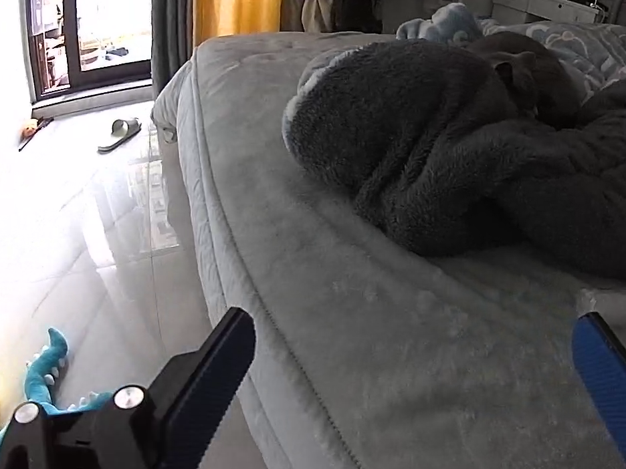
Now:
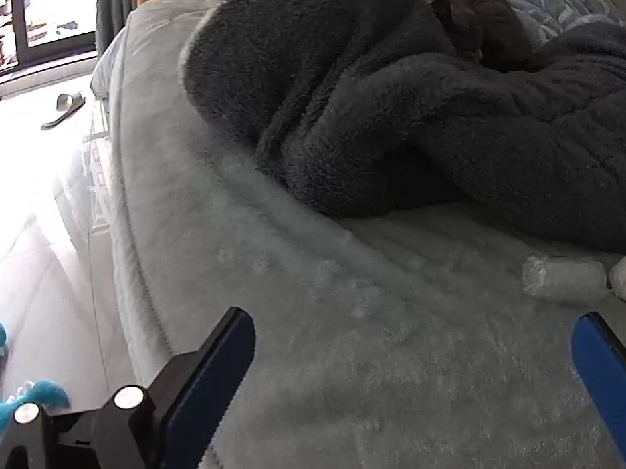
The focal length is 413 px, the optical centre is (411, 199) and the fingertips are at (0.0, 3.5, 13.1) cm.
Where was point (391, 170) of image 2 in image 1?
[474, 219]
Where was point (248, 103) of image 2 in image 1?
[352, 159]
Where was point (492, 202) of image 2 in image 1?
[550, 244]
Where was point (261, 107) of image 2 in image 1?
[363, 162]
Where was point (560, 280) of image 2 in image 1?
[606, 308]
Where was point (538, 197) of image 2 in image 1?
[588, 240]
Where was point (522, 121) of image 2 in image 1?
[577, 178]
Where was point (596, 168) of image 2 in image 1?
out of view
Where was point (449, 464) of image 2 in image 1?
[527, 443]
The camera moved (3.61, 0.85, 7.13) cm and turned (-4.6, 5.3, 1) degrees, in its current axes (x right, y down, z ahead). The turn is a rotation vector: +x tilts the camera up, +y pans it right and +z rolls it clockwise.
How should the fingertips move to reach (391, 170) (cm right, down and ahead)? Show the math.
Same point in image 1: (474, 219)
Lens distortion: small
Corrected for the turn = (474, 219) rotated by (4.6, -5.3, -1) degrees = (435, 185)
Disparity in x = 435 - 391 = 44 px
Pixels from centre = 435 - 411 = 24 px
Depth = (focal length * move right - pixels from centre * move ahead) / disparity = (413 * 3.61 - 24 * 7.13) / 44 = (1490.93 - 171.12) / 44 = 1319.81 / 44 = 30.0 cm
Right of the camera = (x - centre x) * depth / focal length = (391 - 411) * 30.0 / 413 = -1.5 cm
Down from the camera = (y - centre y) * depth / focal length = (170 - 199) * 30.0 / 413 = -2.1 cm
Offset = (right, down, depth) - fingertips = (-1.5, -2.1, 30.0) - (0.0, 3.5, 13.1) = (-1.5, -5.6, 16.9) cm
Between the fingers? no
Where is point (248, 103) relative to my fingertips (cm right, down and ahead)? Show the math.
Same point in image 1: (352, 159)
Lens distortion: too large to triangulate
Depth ~ 30.0 cm
Right of the camera ~ -12.8 cm
Down from the camera ~ -7.6 cm
Offset = (right, down, depth) - fingertips = (-12.8, -7.6, 30.0) - (0.0, 3.5, 13.1) = (-12.8, -11.1, 16.9) cm
Between the fingers? no
